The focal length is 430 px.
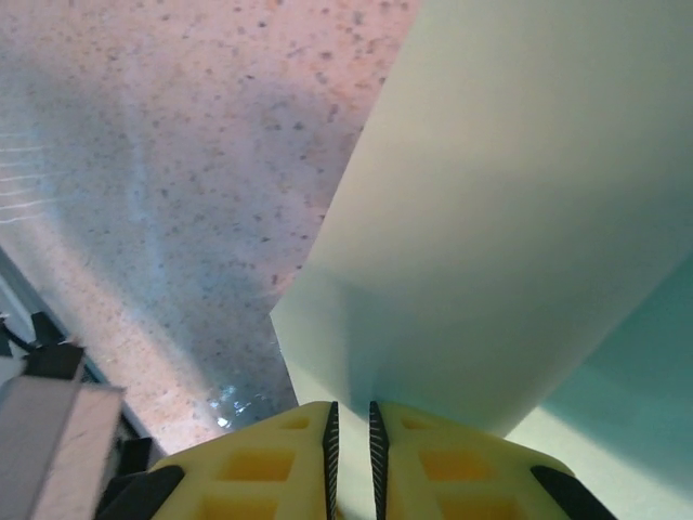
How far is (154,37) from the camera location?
0.508ft

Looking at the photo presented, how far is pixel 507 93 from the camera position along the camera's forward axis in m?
0.064

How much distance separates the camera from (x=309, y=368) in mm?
112

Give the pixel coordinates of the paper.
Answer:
(509, 217)

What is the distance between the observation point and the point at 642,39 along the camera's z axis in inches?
2.10

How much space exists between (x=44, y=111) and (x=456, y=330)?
0.935 feet

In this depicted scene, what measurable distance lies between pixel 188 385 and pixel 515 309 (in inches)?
7.85

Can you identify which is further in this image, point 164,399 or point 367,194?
point 164,399

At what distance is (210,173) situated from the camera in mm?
155

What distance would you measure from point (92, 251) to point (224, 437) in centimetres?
24.4

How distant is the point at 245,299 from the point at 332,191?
0.220 ft

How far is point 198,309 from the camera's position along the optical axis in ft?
0.633

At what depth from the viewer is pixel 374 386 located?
95 millimetres

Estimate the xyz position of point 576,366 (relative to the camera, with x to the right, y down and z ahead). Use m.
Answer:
(0.039, 0.018, 0.072)

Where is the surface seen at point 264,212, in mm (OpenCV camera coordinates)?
(-28, -17, 142)

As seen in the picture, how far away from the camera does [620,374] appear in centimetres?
6.9

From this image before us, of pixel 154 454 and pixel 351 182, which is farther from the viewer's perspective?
pixel 154 454

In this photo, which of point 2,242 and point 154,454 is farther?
point 2,242
